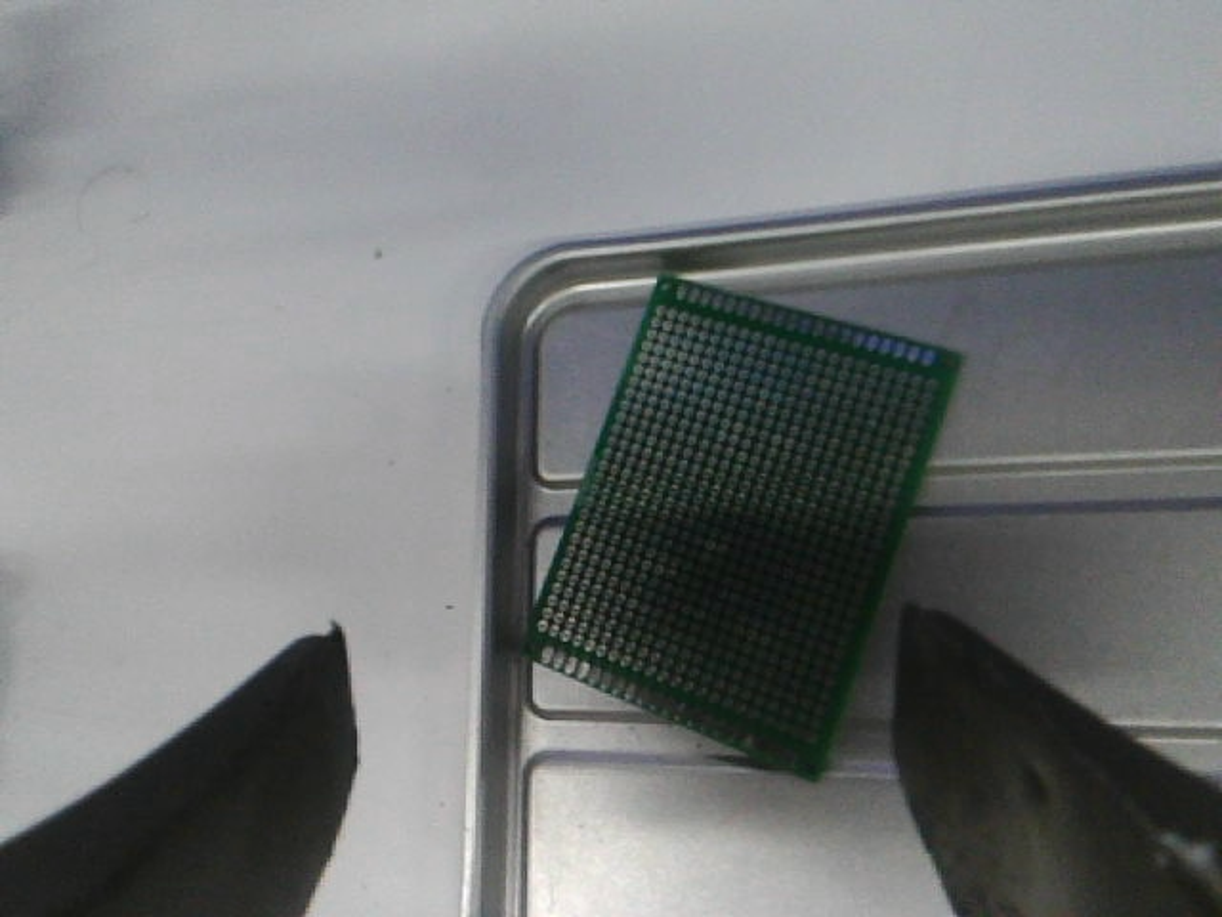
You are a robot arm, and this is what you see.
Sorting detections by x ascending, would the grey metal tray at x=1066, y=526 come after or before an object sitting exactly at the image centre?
after

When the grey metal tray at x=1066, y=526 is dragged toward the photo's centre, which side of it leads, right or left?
left

